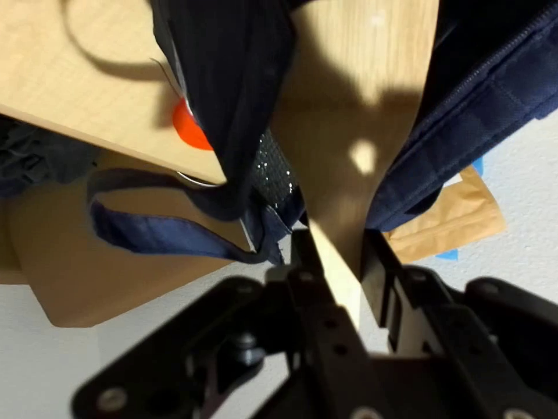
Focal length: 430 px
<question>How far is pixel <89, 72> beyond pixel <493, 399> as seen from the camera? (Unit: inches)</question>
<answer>Around 13.8 inches</answer>
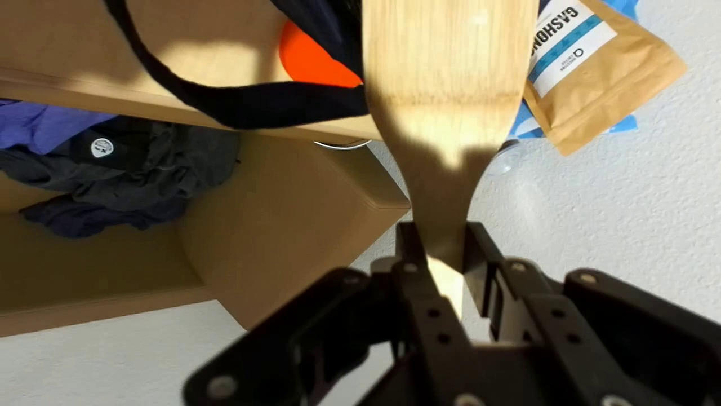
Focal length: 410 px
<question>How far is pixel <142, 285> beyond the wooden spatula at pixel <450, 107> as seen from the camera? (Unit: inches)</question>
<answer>Around 34.8 inches</answer>
